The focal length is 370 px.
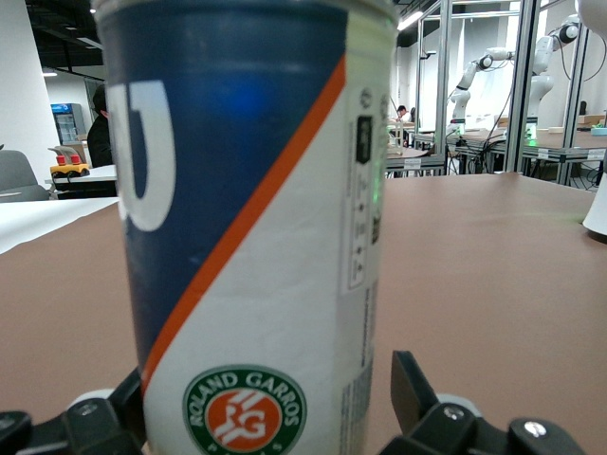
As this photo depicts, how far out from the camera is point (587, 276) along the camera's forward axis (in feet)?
1.392

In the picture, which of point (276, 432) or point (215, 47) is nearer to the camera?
point (215, 47)

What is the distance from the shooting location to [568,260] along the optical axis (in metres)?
0.470

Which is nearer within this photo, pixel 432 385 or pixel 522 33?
pixel 432 385

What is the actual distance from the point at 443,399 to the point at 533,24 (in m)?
1.281

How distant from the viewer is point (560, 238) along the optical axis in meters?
0.550

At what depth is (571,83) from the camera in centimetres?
178.5

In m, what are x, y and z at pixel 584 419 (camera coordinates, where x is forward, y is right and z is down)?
(0.228, 0.174, 0.117)

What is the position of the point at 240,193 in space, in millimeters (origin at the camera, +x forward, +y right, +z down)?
(79, -14, -8)

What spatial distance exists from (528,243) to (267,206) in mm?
569

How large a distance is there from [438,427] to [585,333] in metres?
0.300

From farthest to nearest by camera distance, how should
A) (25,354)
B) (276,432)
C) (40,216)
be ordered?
(40,216) > (25,354) > (276,432)

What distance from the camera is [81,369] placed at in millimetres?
299

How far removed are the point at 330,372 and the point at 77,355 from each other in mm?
313

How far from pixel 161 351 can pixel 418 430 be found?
0.226 feet

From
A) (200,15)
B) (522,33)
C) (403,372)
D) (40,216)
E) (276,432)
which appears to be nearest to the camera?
(200,15)

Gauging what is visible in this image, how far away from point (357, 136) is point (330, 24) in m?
0.024

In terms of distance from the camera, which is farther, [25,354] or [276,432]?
[25,354]

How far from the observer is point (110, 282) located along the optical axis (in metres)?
0.473

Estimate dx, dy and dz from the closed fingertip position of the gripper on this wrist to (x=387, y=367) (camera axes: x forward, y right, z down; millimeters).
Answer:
(122, 74, 44)

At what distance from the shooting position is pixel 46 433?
0.100 metres

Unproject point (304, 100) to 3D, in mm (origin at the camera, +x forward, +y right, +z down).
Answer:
(77, 0, -28)

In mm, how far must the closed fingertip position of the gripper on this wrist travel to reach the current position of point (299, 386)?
76

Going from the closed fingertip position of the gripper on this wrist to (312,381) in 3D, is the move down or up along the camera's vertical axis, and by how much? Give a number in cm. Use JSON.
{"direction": "up", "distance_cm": 2.4}

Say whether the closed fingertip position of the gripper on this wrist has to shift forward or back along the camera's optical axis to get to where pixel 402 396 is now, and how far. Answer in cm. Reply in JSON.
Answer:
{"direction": "back", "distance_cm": 3.1}

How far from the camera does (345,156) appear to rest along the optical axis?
8.4 cm

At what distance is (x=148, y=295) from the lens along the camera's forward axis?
0.301 ft
